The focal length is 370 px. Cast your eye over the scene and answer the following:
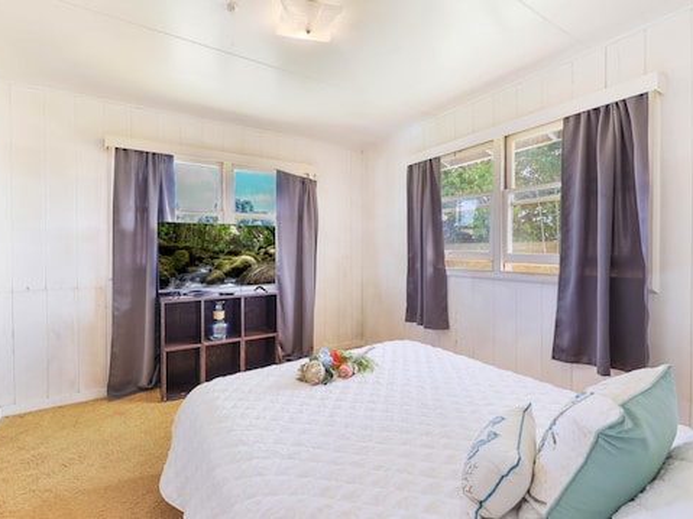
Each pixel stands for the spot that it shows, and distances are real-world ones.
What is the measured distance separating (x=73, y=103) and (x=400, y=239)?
10.1 ft

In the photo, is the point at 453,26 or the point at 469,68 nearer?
the point at 453,26

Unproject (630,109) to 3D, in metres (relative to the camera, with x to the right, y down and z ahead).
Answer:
(1.59, -0.84, 2.05)

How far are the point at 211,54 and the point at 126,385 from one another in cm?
267

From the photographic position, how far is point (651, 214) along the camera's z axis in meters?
2.00

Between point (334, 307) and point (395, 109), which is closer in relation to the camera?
point (395, 109)

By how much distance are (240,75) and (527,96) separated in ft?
6.76

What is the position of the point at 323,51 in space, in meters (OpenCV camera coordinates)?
(-0.14, -1.31, 2.33)

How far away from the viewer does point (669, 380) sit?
933 mm

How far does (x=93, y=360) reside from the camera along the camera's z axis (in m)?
3.11

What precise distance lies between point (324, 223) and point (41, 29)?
271 cm

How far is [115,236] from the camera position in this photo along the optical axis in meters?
3.08

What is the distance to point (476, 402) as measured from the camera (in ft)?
5.07

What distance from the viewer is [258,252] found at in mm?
3636

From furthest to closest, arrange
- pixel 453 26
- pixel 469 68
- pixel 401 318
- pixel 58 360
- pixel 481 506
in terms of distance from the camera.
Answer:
pixel 401 318 → pixel 58 360 → pixel 469 68 → pixel 453 26 → pixel 481 506

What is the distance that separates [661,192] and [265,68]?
8.31 ft

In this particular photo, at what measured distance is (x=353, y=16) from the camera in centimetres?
197

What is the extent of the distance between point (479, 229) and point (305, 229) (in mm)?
1760

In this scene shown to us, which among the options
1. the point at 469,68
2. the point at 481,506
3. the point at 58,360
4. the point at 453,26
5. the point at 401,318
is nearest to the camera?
the point at 481,506

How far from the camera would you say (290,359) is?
3.87 metres

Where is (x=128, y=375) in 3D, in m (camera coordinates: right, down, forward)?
(-1.83, 0.97, 3.13)

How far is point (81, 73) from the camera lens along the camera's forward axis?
8.69ft

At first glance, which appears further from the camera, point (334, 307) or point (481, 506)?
point (334, 307)
